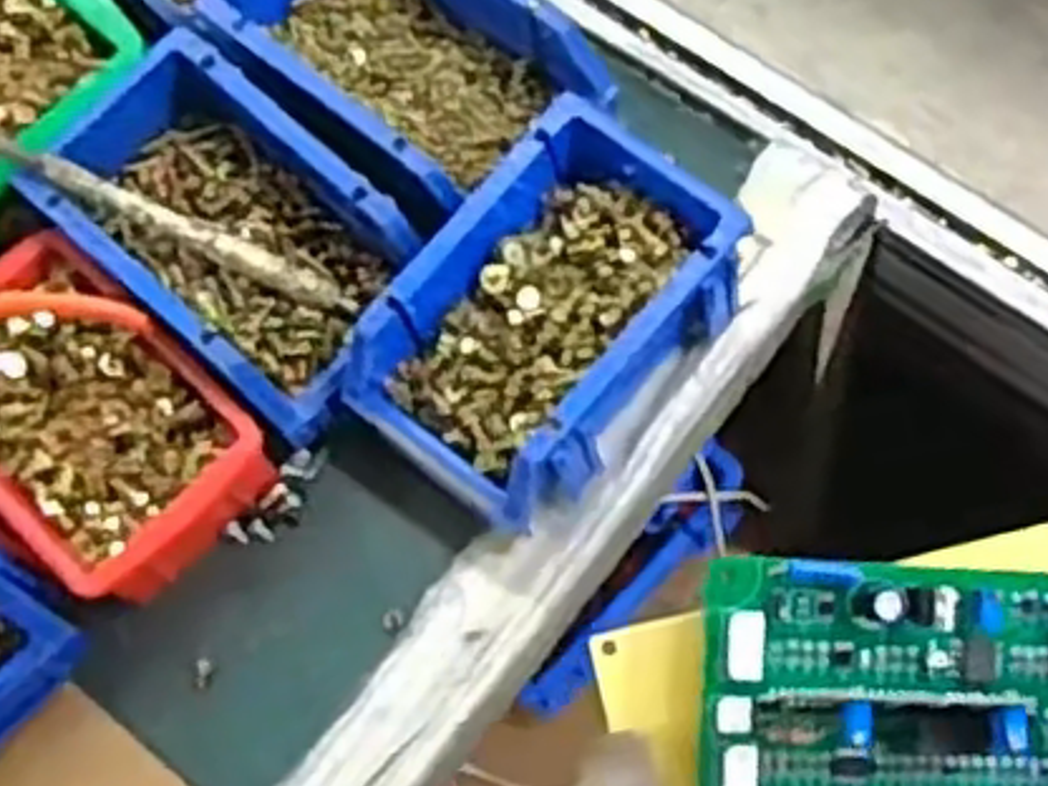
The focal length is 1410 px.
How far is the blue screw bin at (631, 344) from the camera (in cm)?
60.3
